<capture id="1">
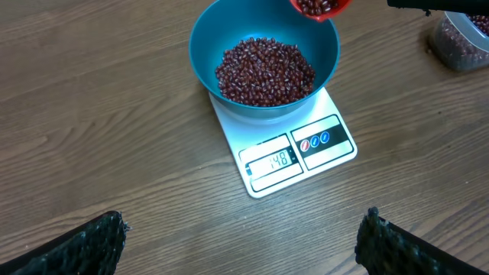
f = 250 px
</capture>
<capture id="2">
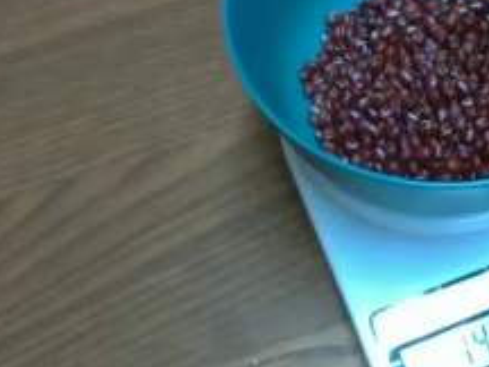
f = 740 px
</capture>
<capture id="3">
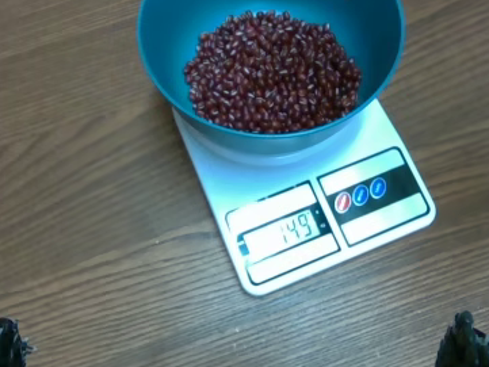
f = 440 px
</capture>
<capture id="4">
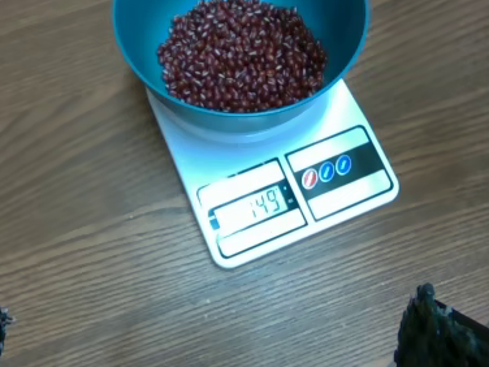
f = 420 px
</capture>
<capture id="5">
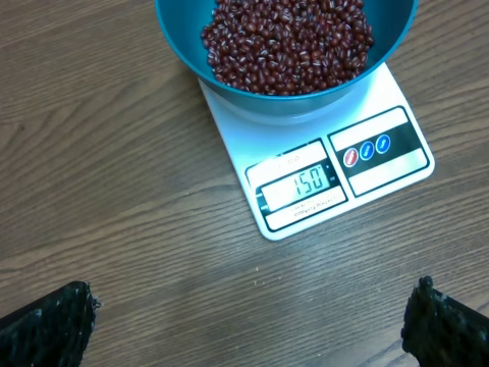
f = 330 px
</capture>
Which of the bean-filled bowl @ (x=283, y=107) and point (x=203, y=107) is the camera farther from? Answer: Point (x=203, y=107).
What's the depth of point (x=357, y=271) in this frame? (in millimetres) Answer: 262 mm.
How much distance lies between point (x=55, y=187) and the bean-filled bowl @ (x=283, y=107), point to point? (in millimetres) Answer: 222 mm.
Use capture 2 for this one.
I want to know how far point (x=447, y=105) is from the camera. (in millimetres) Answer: 305 mm.
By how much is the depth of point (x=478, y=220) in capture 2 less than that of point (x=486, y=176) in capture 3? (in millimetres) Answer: 50 mm.
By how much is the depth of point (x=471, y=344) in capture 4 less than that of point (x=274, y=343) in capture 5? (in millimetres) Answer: 177 mm.
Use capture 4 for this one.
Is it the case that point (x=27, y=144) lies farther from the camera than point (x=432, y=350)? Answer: Yes.
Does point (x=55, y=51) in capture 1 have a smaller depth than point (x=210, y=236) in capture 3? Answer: No.
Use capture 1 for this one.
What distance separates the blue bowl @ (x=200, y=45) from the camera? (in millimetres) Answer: 297 mm.
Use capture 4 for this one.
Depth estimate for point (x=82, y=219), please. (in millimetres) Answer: 326 mm.
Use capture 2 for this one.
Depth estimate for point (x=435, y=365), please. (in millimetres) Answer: 296 mm.
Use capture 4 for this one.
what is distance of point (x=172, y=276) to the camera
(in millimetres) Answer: 316 mm.
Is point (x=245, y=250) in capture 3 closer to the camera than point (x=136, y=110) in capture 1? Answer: Yes.
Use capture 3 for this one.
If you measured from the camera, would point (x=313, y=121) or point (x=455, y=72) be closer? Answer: Point (x=313, y=121).
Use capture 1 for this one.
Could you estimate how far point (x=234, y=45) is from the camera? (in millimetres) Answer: 344 mm.
